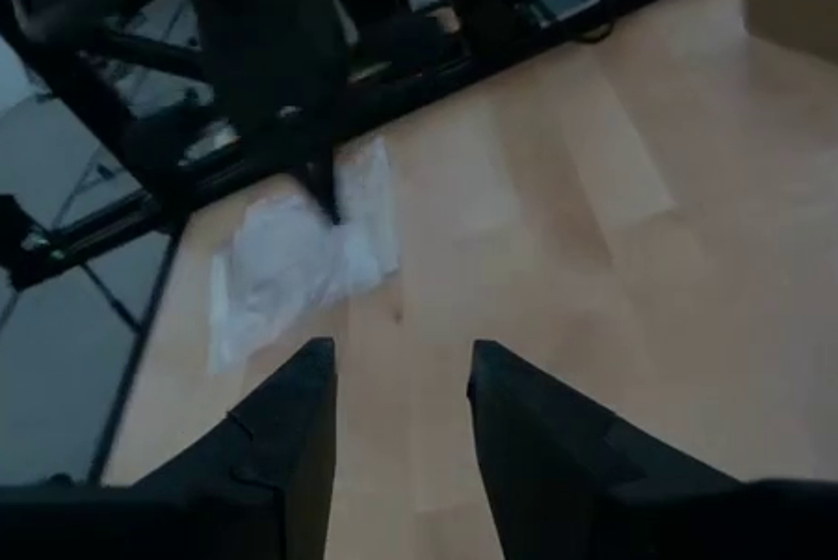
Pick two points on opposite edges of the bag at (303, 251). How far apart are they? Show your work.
True size ≈ 18.0 cm
Opposite edges: (210, 306), (393, 200)
Size in the image = √((393 − 210)² + (306 − 200)²) = 211 px
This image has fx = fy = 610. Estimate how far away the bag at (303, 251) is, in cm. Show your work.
Distance from the camera = focal length × true size ÷ size in the image = 610 × 18.0 ÷ 211 = 52.0 cm
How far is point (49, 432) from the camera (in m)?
1.75
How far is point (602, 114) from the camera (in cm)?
42.4
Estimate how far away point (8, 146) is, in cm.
435.7
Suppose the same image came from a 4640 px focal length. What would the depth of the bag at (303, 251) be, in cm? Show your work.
Distance from the camera = focal length × true size ÷ size in the image = 4640 × 18.0 ÷ 211 = 395.8 cm
